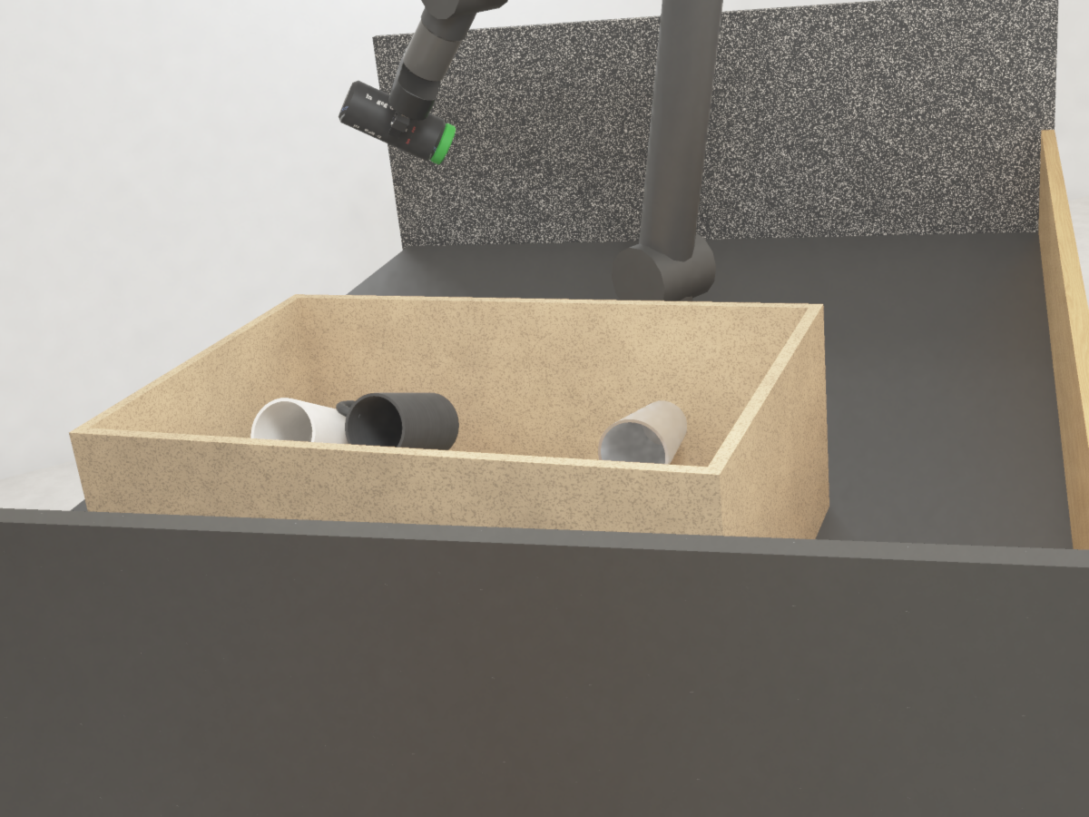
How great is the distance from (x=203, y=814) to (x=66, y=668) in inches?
5.50

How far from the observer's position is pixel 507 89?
8.116ft

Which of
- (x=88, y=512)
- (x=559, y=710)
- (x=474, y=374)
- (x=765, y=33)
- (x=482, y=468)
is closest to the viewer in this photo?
(x=559, y=710)

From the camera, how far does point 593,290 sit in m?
2.265

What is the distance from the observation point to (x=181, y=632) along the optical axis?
0.942 meters

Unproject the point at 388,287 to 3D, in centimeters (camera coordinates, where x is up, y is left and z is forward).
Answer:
(20.3, 26.1, 240.2)

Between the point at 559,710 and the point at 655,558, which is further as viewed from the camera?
the point at 559,710

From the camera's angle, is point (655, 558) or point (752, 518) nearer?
point (655, 558)

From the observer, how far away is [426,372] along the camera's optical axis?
1586mm

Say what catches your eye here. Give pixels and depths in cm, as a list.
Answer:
- cup (642, 438): 146.0 cm

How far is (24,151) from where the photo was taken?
353.2cm

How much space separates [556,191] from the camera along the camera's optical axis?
8.268ft

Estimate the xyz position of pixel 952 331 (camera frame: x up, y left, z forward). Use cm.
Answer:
(10.3, -55.0, 192.8)

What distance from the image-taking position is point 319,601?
90.1 centimetres

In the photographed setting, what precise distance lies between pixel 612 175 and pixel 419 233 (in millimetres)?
384

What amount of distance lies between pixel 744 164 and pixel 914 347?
635 mm

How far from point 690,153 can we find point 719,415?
30.7 cm

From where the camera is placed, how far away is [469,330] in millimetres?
1546
